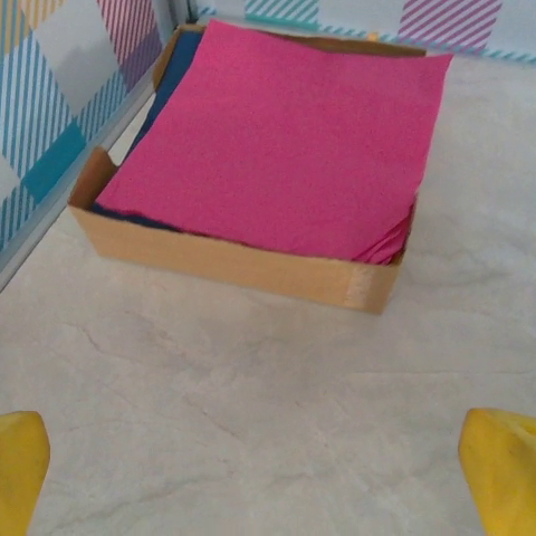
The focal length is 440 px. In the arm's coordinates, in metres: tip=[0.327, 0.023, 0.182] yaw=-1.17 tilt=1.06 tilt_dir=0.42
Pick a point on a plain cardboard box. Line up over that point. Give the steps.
Plain cardboard box: at (355, 285)
Spot straight below the gripper: (262, 515)
Gap right in the image ≈ 0.057 m
Gap up in the image ≈ 0.114 m
Image right, in the arm's axes = (cos(yaw), sin(yaw)) = (cos(-1.17), sin(-1.17)) = (0.390, -0.921)
Image up, in the arm's axes = (-sin(yaw), cos(yaw)) = (0.921, 0.390)
Move = gap right * image right + gap up * image up = 0.057 * (0.390, -0.921) + 0.114 * (0.921, 0.390) = (0.127, -0.008) m
Goal = tip + move = (0.327, 0.023) + (0.127, -0.008) = (0.454, 0.015) m
Distance to move = sqrt(0.127^2 + (-0.008)^2) = 0.127 m
Lined up before the move (within 0.02 m)? 0.127 >= 0.02, so no
